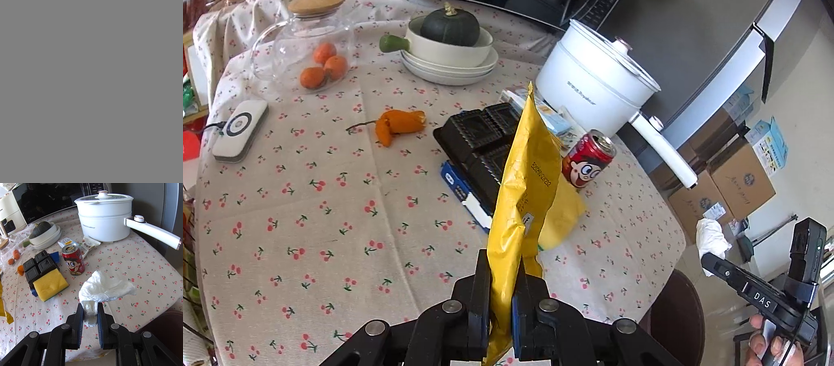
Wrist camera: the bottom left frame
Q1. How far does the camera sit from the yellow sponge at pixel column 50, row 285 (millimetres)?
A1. The yellow sponge at pixel column 50, row 285 sits about 263 millimetres away.

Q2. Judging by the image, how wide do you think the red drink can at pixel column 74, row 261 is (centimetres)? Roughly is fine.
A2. 5 centimetres or so.

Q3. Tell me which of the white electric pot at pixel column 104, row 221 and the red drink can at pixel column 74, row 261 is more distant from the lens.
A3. The white electric pot is the more distant one.

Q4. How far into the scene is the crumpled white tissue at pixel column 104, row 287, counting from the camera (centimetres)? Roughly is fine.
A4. It's roughly 12 centimetres from the lens.

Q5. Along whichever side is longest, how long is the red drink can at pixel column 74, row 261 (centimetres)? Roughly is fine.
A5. I'd say 10 centimetres.

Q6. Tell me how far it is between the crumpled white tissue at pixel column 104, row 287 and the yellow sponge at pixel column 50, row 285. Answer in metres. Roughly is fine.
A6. They're about 0.19 metres apart.

